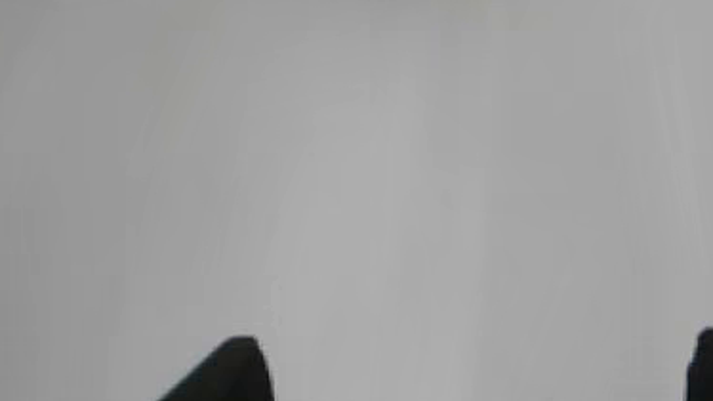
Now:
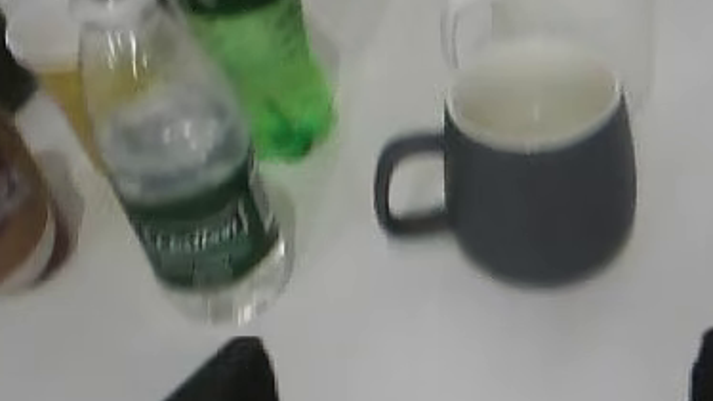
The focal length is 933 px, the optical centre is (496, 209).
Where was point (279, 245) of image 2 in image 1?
out of view
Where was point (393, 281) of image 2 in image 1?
out of view
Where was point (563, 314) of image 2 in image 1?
out of view
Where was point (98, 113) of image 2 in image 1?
out of view
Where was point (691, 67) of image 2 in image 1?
out of view
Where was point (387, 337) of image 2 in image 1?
out of view
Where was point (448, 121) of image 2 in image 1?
out of view
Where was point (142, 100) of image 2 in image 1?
out of view
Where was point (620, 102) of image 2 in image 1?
out of view
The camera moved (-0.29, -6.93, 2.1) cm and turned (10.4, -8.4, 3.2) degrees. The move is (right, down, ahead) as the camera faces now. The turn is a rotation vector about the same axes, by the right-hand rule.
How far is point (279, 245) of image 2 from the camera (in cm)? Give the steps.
Same point in image 1: out of view, so can't triangulate
Estimated depth ≈ 42.6 cm
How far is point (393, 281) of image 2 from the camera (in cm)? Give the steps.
Same point in image 1: out of view, so can't triangulate
Estimated depth ≈ 43.0 cm
